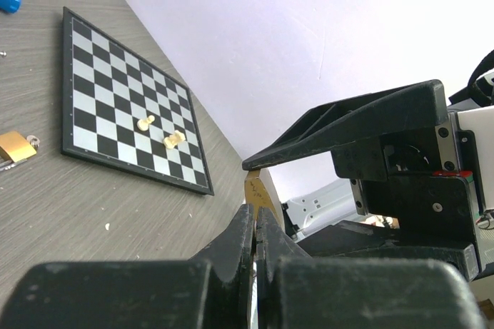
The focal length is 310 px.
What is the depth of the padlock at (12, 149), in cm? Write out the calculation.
Real span ≈ 4.2 cm
Edges: (6, 132), (18, 164)
Span in pixels = √((18 − 6)² + (164 − 132)²) = 34 px
Distance = focal length × real span / span in pixels = 310 × 4.2 / 34 = 38.3 cm
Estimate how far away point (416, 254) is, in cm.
18.4
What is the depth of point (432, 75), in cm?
77.4
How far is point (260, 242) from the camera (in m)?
0.10
